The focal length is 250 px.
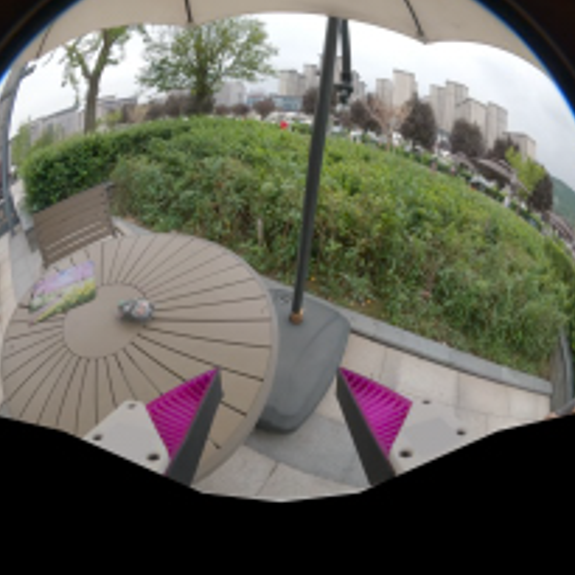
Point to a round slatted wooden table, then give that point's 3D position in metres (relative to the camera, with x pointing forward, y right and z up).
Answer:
(164, 346), at (0.442, -0.248, -0.121)

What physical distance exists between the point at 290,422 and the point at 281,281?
1147 millimetres

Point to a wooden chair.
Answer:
[74, 225]

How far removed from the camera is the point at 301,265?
3.829ft

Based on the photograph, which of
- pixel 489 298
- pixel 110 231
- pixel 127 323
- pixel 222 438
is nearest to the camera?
pixel 222 438

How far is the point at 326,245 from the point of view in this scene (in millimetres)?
1757

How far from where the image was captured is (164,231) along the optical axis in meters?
2.338

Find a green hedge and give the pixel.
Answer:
(416, 234)

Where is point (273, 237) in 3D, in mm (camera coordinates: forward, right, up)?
(1933, -111, 403)

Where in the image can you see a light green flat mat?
(65, 298)

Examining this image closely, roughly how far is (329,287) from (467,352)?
1294 millimetres

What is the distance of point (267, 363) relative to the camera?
18.01 inches

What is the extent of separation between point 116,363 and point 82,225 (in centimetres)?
104.2

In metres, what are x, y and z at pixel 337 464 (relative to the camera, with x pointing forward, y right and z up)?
(1.007, 0.268, -0.921)

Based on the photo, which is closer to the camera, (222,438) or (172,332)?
(222,438)

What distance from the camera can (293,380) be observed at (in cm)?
122.4

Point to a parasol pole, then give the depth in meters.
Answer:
[315,178], 0.885 meters

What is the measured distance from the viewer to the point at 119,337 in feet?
1.411

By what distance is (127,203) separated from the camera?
2428 mm

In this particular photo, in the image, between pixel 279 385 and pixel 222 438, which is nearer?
pixel 222 438

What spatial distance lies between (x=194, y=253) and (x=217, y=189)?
5.355 feet

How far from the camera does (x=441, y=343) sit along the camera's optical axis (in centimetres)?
161.9
